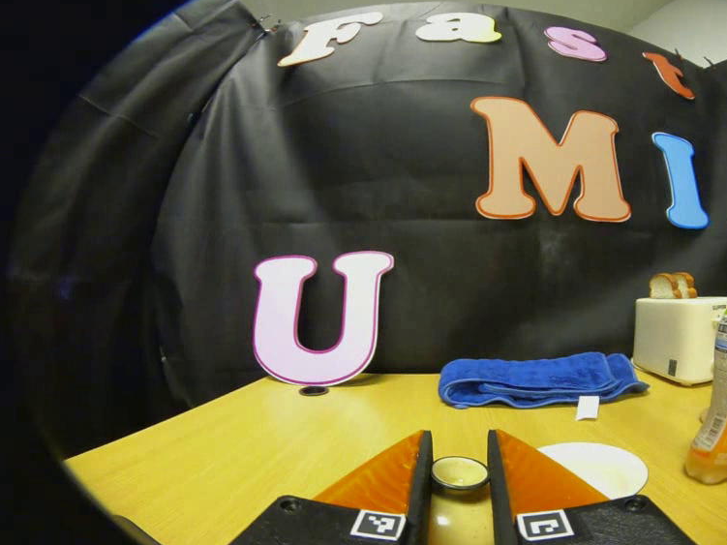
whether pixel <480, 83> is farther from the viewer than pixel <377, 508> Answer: Yes.
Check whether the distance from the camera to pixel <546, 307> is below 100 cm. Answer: Yes.
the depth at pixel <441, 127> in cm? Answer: Roughly 59 cm.
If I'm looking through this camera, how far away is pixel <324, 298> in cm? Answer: Roughly 68 cm.
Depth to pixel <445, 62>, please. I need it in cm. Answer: Roughly 60 cm.
